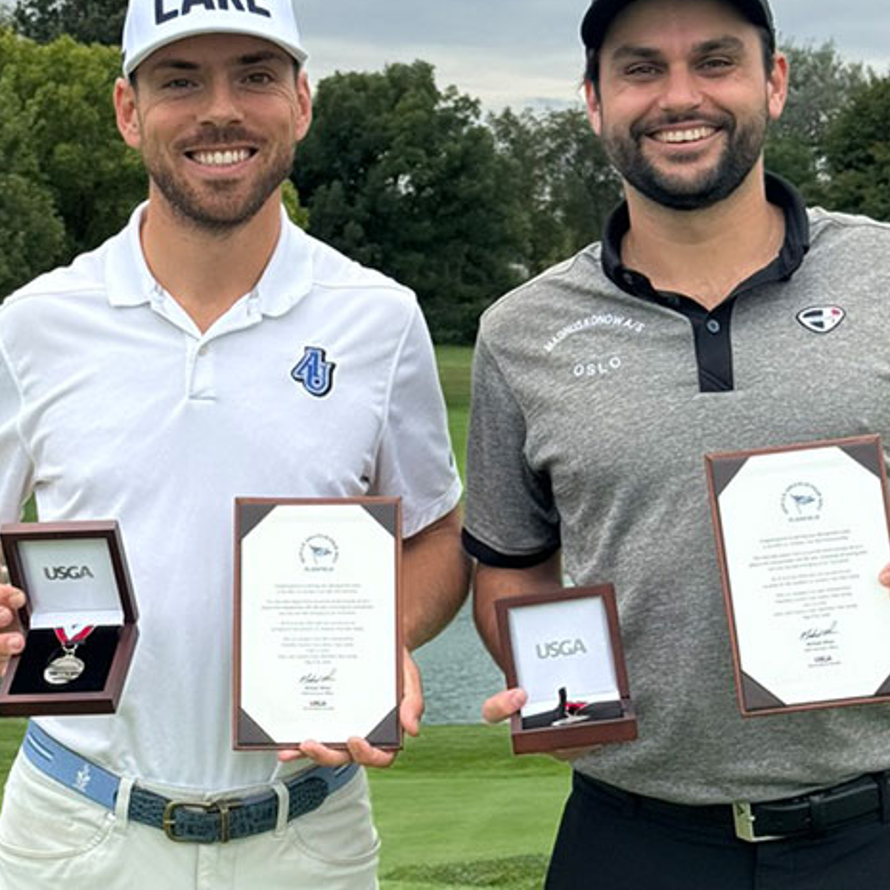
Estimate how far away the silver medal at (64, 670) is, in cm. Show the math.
Edges: (46, 682), (82, 659)
Real span ≈ 8.1 cm
Span in the image = sqrt((82 - 46)^2 + (682 - 659)^2) = 43 px
Focal length ≈ 1670 px
Depth = focal length * real span / span in the image = 1670 * 8.1 / 43 = 314.6 cm
